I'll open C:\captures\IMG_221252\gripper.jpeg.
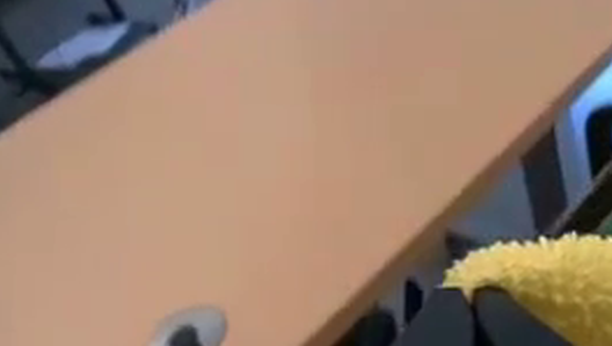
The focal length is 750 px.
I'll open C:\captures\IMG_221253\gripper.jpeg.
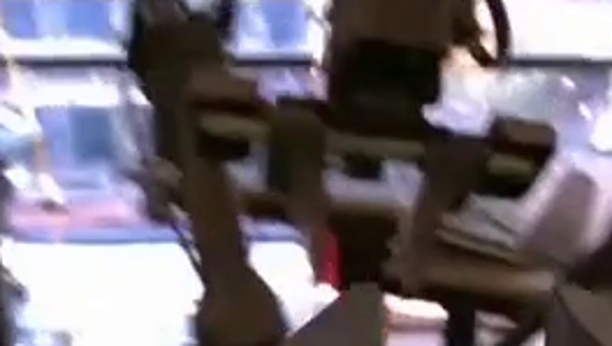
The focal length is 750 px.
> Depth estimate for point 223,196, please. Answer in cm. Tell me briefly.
The depth is 63.7 centimeters.
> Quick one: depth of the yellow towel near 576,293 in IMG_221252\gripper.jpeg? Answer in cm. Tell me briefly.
11.9 centimeters from the camera.
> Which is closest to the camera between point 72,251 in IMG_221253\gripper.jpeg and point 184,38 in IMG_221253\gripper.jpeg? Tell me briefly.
The closer one is point 184,38 in IMG_221253\gripper.jpeg.
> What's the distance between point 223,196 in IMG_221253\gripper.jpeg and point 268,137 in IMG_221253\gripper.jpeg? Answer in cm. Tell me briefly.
Estimated: 26.7 centimeters.
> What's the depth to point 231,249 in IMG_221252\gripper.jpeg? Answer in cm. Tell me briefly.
The depth is 78.9 centimeters.
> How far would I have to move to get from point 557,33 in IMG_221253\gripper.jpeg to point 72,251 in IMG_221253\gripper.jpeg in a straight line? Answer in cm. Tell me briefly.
Estimated: 225.5 centimeters.
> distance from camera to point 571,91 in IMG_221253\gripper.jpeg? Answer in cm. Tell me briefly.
Close to 327.7 centimeters.
